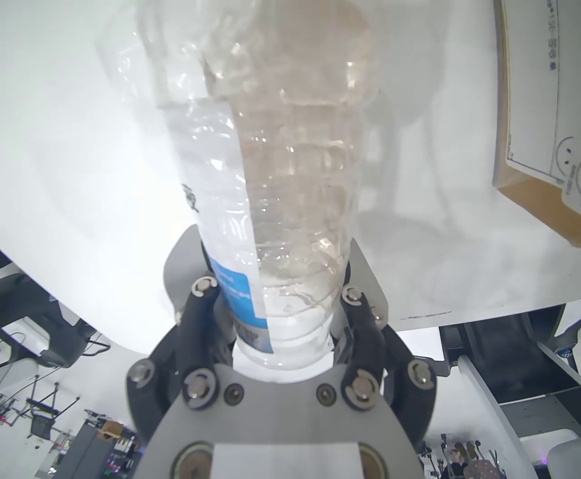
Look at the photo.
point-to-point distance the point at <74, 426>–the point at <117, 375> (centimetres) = 374
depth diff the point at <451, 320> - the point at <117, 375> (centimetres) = -188
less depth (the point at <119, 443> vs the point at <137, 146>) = point at <137, 146>
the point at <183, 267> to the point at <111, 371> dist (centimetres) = 283
